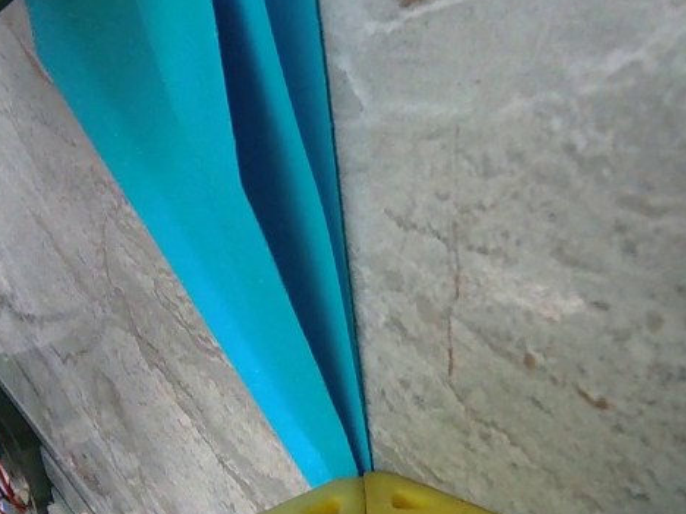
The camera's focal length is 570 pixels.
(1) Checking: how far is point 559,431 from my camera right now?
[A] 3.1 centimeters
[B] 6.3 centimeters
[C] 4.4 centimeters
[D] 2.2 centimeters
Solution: [B]
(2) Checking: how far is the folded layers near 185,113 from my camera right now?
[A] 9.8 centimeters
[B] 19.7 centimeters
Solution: [A]
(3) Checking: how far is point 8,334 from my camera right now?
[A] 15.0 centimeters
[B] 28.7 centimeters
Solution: [B]
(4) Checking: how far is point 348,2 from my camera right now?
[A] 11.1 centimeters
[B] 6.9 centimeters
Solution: [B]
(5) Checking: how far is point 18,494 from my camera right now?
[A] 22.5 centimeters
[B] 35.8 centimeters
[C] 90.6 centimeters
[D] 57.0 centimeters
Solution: [B]
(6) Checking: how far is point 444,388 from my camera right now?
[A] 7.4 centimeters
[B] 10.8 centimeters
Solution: [A]
